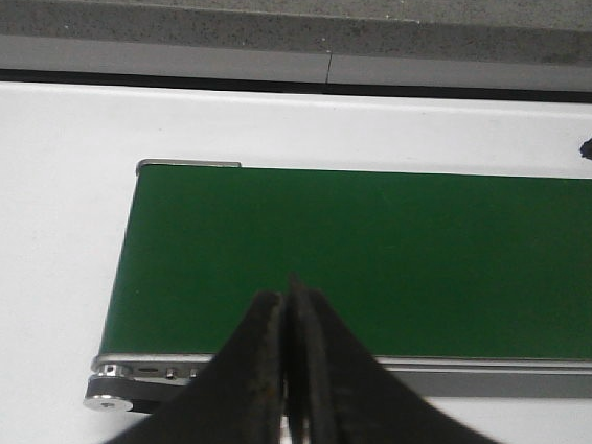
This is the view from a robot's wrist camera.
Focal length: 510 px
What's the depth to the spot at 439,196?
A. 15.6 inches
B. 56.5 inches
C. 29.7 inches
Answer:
A. 15.6 inches
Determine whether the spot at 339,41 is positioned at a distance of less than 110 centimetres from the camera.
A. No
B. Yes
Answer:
B. Yes
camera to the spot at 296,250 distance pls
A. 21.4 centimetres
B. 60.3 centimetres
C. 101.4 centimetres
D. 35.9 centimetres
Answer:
D. 35.9 centimetres
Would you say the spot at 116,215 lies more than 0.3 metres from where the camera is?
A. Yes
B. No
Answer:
A. Yes
